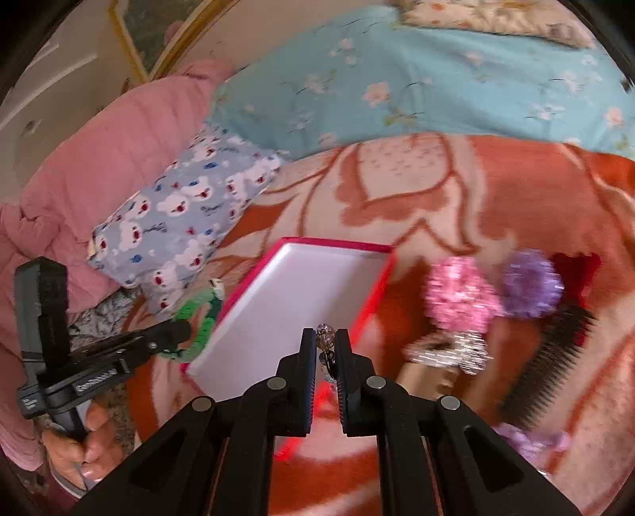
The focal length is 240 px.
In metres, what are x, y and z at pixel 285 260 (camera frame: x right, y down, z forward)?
(-0.063, -0.020, 0.421)

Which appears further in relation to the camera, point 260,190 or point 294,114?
point 260,190

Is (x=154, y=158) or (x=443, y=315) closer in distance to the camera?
(x=443, y=315)

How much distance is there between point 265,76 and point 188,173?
0.32 metres

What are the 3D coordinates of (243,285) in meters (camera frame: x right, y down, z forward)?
(-0.128, 0.020, 0.383)

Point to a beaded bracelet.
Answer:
(326,337)

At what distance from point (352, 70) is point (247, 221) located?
17.19 inches

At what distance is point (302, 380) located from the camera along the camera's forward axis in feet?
0.26

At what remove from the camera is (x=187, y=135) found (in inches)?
22.34

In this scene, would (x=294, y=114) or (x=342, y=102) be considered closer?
(x=342, y=102)

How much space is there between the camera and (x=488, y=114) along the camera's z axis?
1.038 feet

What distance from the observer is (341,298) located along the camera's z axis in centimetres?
31.8

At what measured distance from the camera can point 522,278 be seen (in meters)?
0.19

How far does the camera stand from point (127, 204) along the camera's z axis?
17.29 inches

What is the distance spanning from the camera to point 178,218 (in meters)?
0.47

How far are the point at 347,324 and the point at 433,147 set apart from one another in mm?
366

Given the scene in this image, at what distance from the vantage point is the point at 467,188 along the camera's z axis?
353 mm

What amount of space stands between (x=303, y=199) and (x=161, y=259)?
1.130 ft
